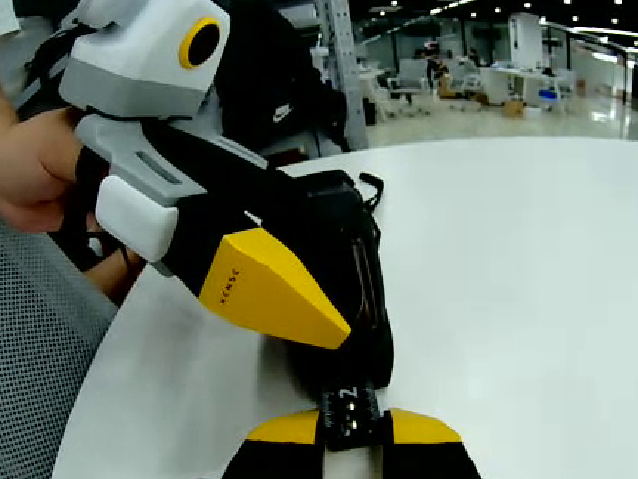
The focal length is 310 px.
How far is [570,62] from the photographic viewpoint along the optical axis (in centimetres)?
342.8

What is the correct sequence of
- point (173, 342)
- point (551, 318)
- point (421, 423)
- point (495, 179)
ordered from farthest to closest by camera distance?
point (495, 179) → point (173, 342) → point (551, 318) → point (421, 423)

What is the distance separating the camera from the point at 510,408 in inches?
4.41

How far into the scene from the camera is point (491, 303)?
0.17 meters

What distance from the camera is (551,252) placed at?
0.19 m

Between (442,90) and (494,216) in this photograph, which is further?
(442,90)

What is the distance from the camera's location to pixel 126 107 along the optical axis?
4.00 inches

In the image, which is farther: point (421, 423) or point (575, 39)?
point (575, 39)

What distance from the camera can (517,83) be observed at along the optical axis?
135.79 inches

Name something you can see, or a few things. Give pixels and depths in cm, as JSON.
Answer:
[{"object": "blade", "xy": [347, 405], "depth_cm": 11.9}]

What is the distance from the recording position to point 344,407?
0.390 ft

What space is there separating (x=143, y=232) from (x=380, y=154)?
423 millimetres

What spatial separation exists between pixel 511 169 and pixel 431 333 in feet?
0.93

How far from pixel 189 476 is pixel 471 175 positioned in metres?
0.39

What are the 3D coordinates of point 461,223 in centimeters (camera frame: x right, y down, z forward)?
(12.4, -1.4, 25.3)

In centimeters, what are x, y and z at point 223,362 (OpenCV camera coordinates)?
(-6.1, 7.6, 17.9)

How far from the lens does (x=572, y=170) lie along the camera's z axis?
305 mm

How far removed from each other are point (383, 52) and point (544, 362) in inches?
236.95
